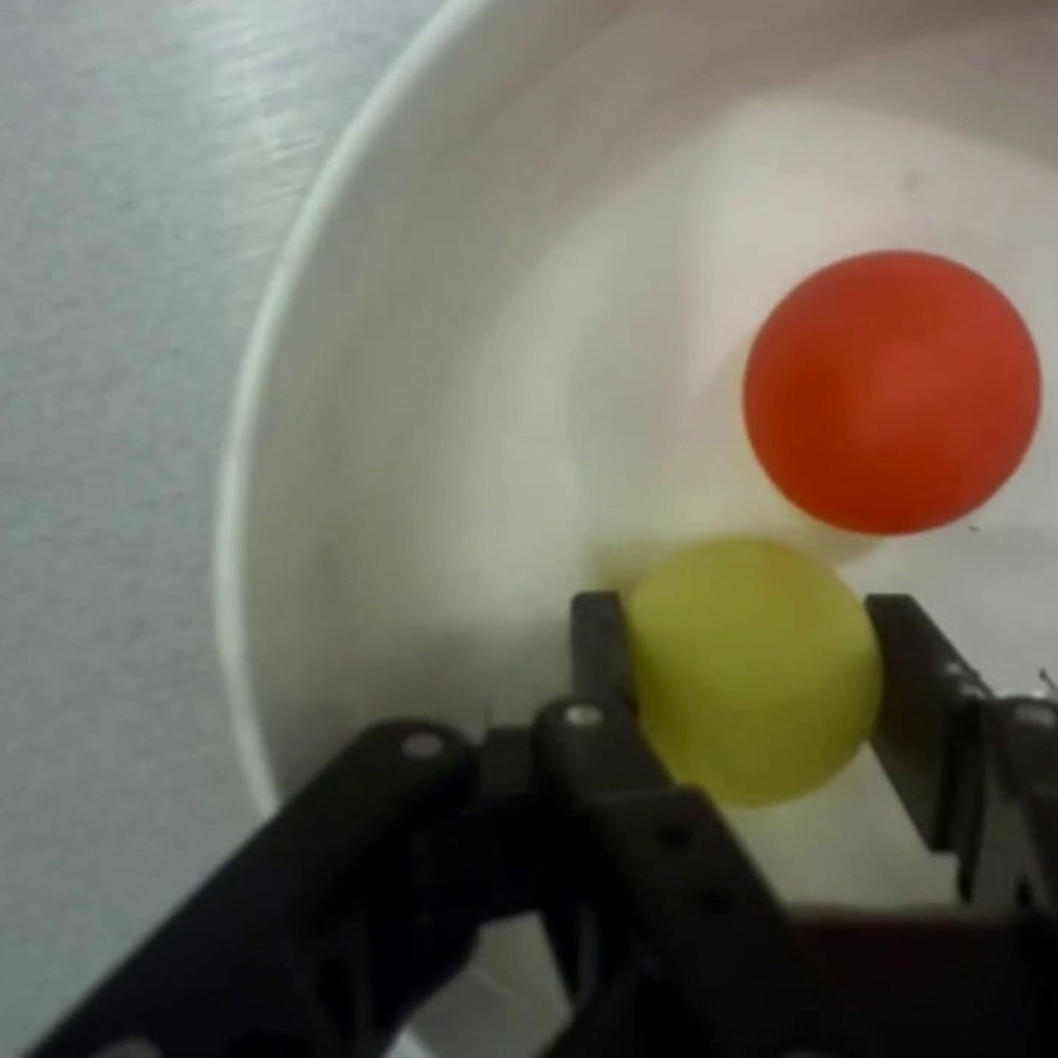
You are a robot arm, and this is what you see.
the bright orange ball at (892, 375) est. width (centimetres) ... 4
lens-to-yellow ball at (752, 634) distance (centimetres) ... 15
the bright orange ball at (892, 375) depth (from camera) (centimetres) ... 15
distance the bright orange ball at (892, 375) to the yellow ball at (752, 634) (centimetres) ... 4
